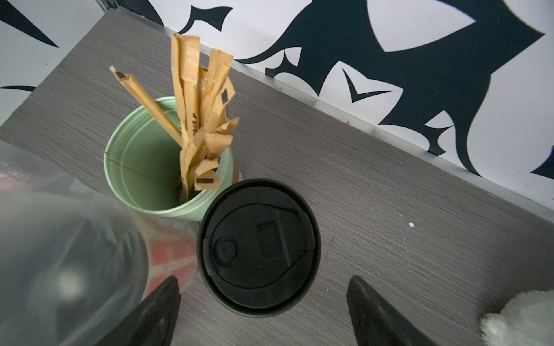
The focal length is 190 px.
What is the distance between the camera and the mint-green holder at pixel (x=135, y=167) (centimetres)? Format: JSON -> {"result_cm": 20.0}
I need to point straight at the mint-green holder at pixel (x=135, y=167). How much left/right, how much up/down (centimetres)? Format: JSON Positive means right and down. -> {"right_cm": -13.7, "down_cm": -0.4}
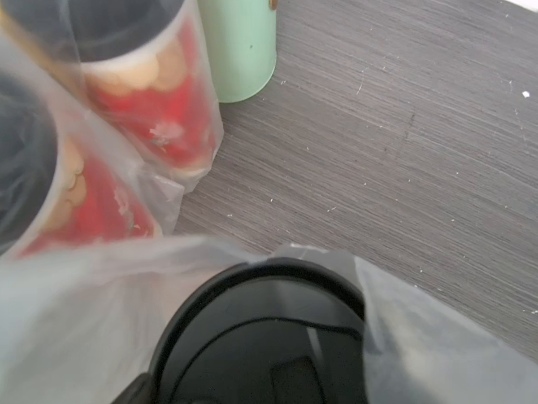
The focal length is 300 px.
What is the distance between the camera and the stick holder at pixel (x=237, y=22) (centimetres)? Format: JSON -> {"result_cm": 23.0}
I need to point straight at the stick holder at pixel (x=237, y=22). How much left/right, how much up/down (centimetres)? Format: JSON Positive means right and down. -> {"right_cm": -3.4, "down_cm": -10.8}
